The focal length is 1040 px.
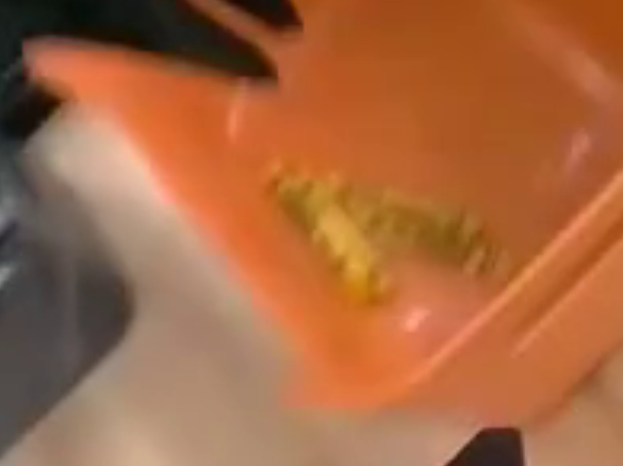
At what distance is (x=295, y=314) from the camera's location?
0.402m

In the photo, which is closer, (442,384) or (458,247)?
(442,384)

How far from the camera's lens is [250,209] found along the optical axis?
490 millimetres

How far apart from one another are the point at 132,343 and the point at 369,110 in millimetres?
160

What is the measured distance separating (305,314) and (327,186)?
93 mm

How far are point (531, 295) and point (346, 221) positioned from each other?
18.1cm

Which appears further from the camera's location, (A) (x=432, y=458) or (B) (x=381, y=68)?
(B) (x=381, y=68)

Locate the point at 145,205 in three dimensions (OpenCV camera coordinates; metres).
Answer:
(-0.080, -0.013, 0.557)

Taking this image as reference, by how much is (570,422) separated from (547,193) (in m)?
0.098

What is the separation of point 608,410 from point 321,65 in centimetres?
22.9

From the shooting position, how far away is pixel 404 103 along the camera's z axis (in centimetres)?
48.5

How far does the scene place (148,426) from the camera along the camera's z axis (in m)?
0.498

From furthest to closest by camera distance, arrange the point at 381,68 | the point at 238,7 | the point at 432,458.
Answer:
the point at 381,68
the point at 432,458
the point at 238,7

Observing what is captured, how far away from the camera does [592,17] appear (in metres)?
0.412

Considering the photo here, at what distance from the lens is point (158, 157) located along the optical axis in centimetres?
45.5

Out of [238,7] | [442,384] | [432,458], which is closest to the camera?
[442,384]

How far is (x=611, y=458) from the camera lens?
37.1 cm

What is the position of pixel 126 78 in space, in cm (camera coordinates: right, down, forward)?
(-7.7, -6.7, 48.7)

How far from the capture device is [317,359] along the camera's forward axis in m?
0.368

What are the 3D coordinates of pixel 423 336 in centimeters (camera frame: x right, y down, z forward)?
(4.8, 4.3, 43.2)

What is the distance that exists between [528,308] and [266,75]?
4.26 inches

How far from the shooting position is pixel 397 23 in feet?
1.657
